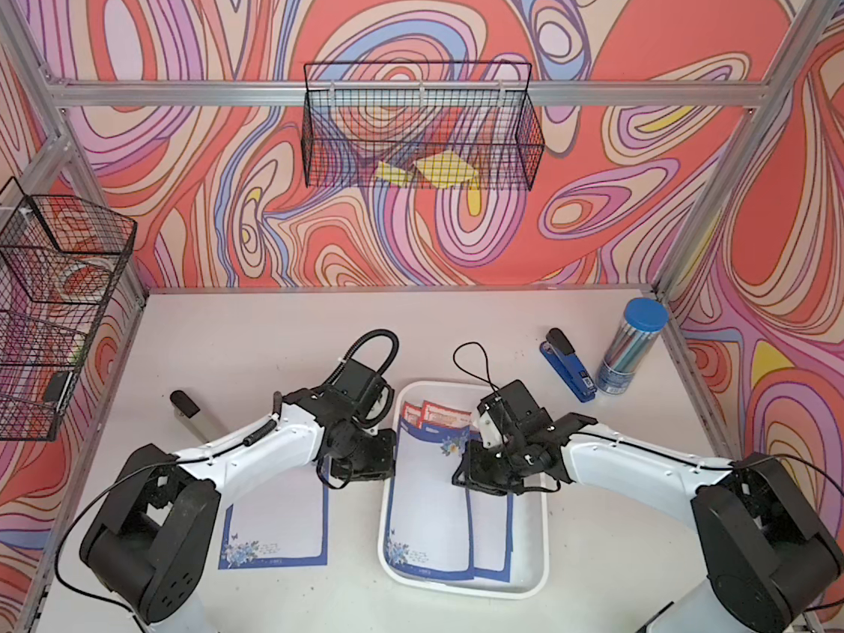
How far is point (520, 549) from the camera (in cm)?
86.5
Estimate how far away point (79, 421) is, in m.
1.041
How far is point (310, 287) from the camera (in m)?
1.266
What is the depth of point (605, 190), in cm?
109.4
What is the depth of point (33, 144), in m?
0.898
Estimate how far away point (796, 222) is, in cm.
86.9
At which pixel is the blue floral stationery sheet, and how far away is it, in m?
(271, 524), 0.896 m
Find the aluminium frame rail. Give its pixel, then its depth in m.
(61, 92), 0.890 m
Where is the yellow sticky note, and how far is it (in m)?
(443, 168), 0.926 m
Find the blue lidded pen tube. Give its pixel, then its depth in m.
(644, 317), 0.926 m
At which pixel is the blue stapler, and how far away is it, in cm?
(575, 372), 104.7 cm
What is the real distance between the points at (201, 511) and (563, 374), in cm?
80.4
